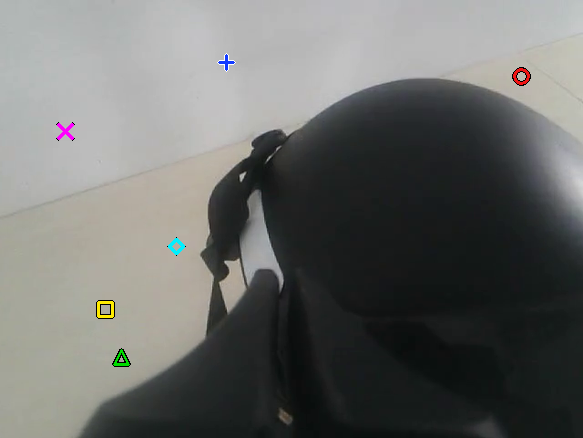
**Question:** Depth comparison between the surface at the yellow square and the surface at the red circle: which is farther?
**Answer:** The surface at the red circle.

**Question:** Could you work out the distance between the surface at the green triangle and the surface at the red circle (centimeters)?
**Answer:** About 80.6 centimeters.

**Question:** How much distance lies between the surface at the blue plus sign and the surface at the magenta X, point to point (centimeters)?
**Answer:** About 22.1 centimeters.

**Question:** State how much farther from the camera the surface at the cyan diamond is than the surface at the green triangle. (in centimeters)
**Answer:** About 9.3 centimeters.

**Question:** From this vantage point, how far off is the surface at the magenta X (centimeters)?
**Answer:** About 56.6 centimeters.

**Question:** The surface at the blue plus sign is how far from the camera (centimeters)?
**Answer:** About 59.7 centimeters.

